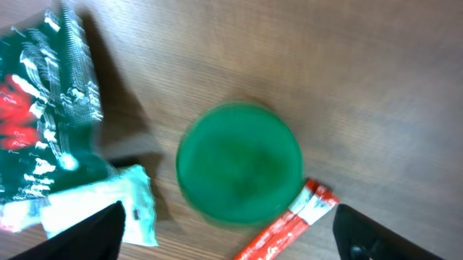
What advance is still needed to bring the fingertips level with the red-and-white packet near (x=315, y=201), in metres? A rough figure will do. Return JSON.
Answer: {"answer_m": 0.09}
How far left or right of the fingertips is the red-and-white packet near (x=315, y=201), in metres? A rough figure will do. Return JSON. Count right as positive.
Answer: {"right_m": 0.08}
